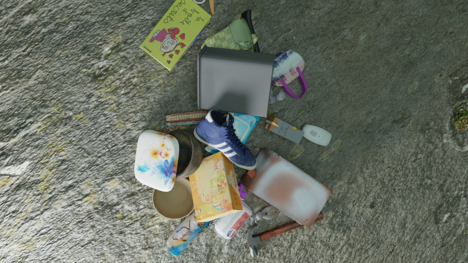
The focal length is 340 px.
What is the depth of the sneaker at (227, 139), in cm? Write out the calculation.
Edges: (197, 125), (256, 165)
Real size across the view ≈ 22.4 cm
Apparent size = sqrt((256 - 197)^2 + (165 - 125)^2) = 71 px
Depth = focal length * real size / apparent size = 340 * 22.4 / 71 = 107.3 cm
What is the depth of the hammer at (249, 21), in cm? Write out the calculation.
Edges: (248, 10), (277, 101)
Real size across the view ≈ 32.1 cm
Apparent size = sqrt((277 - 248)^2 + (101 - 10)^2) = 96 px
Depth = focal length * real size / apparent size = 340 * 32.1 / 96 = 113.7 cm
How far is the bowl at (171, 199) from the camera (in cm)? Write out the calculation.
Edges: (152, 199), (192, 199)
Real size across the view ≈ 13.9 cm
Apparent size = 192 - 152 = 40 px
Depth = focal length * real size / apparent size = 340 * 13.9 / 40 = 118.2 cm
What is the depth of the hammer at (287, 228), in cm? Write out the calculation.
Edges: (250, 253), (322, 213)
Real size across the view ≈ 30.6 cm
Apparent size = sqrt((322 - 250)^2 + (253 - 213)^2) = 82 px
Depth = focal length * real size / apparent size = 340 * 30.6 / 82 = 126.9 cm
